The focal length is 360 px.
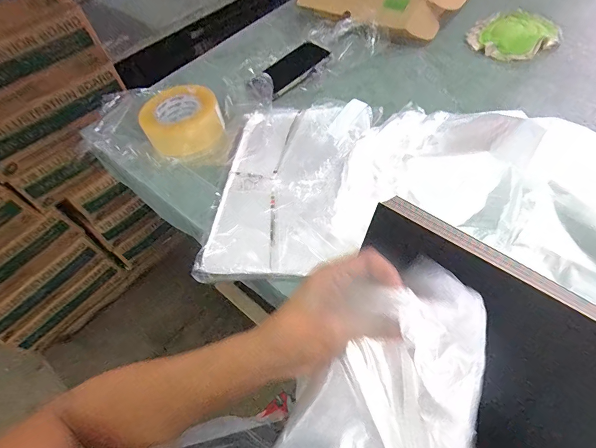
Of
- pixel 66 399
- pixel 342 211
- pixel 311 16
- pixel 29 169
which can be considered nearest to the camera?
pixel 66 399

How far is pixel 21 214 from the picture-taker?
1.159 m

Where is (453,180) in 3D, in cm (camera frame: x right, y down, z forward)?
(19.2, -5.3, 43.3)

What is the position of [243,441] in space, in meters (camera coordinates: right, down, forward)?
(-0.059, 0.239, 0.387)

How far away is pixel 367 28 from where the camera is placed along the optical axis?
72.5 centimetres

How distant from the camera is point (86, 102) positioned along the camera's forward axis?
1162mm

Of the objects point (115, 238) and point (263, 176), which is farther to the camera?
point (115, 238)

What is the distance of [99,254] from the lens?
4.534 feet

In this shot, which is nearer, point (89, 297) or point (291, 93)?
point (291, 93)

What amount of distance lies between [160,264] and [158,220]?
270 millimetres

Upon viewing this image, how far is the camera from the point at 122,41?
1267 millimetres

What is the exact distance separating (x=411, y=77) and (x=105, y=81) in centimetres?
91.8

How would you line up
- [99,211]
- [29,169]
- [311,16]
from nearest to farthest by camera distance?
1. [311,16]
2. [29,169]
3. [99,211]

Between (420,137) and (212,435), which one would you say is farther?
(420,137)

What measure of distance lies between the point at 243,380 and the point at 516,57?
2.473 ft

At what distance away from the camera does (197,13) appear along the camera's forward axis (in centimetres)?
133.9

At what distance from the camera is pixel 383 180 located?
1.638 feet

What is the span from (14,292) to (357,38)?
1297 millimetres

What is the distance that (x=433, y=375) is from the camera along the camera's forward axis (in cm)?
18.5

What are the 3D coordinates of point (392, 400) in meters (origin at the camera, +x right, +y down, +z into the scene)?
(0.068, 0.127, 0.247)

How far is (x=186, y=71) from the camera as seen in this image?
33.71 inches

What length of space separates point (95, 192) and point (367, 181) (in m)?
1.090

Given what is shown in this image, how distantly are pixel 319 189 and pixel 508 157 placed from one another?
0.240 m
